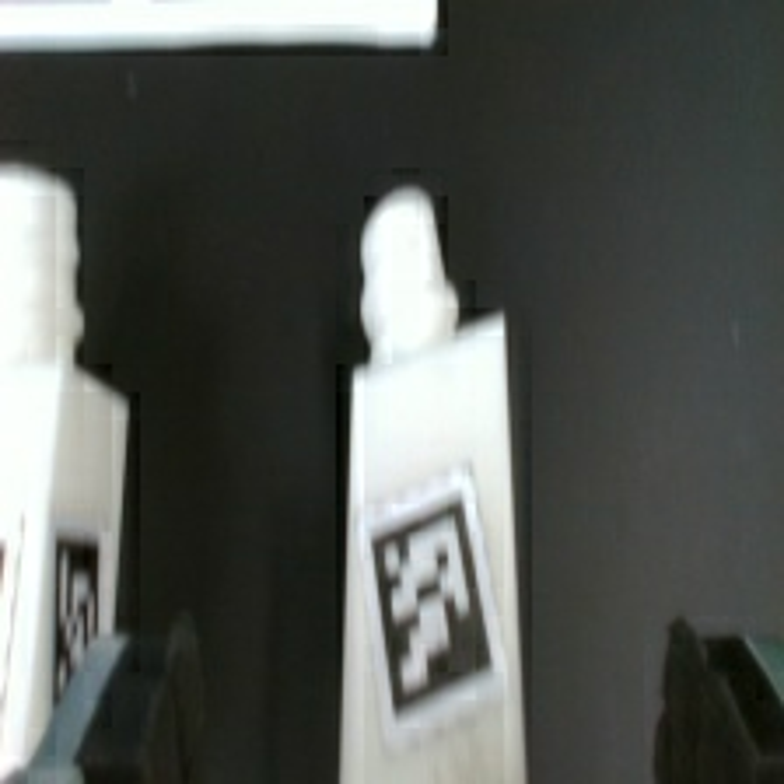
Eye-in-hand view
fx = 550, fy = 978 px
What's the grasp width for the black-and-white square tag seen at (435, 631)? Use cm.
2.4 centimetres
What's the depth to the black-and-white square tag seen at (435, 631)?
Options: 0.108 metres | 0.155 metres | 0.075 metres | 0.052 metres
0.108 metres
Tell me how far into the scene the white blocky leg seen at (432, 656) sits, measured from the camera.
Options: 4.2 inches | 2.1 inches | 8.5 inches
4.2 inches
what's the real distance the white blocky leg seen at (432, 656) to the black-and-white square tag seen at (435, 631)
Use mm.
3 millimetres
